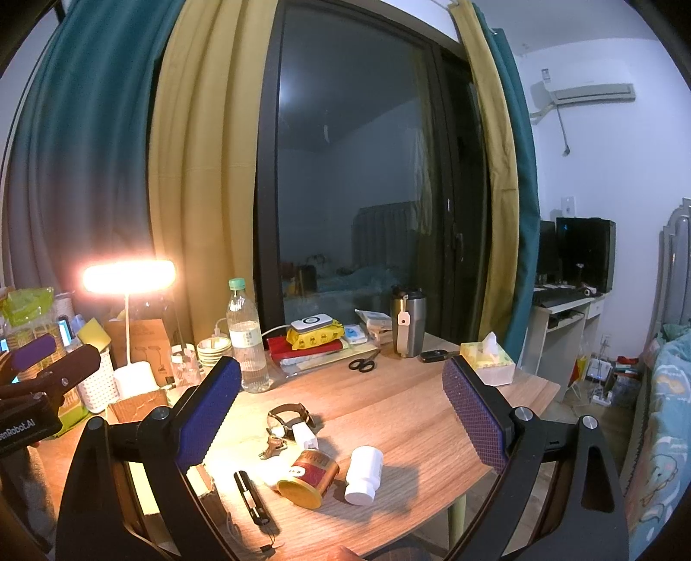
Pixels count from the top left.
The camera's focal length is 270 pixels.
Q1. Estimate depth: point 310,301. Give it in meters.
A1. 0.854 m from the camera.

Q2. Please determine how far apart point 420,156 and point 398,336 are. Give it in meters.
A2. Roughly 0.891 m in a straight line.

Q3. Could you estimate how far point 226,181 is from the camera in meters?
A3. Close to 0.557 m.

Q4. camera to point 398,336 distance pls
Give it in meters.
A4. I'd say 0.595 m.

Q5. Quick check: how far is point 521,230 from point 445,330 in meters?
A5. Roughly 0.588 m.

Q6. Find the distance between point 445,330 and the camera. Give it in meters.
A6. Around 1.199 m.

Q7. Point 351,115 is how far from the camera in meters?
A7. I'd estimate 0.846 m.

